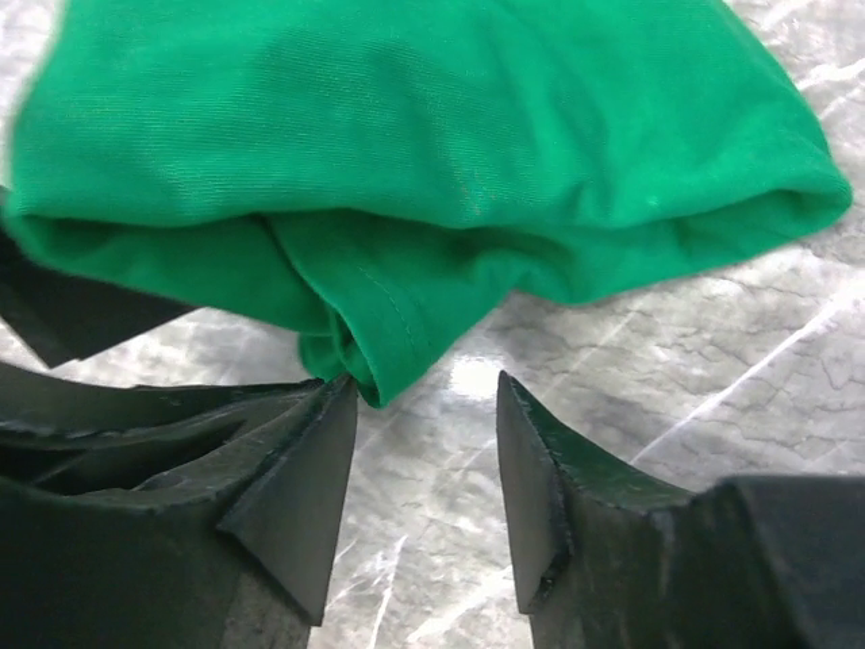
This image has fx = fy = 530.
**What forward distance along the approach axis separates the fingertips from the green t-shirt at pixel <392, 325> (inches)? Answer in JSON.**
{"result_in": 0.4}

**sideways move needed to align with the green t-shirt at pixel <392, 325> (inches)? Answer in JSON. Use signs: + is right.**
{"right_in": -0.3}

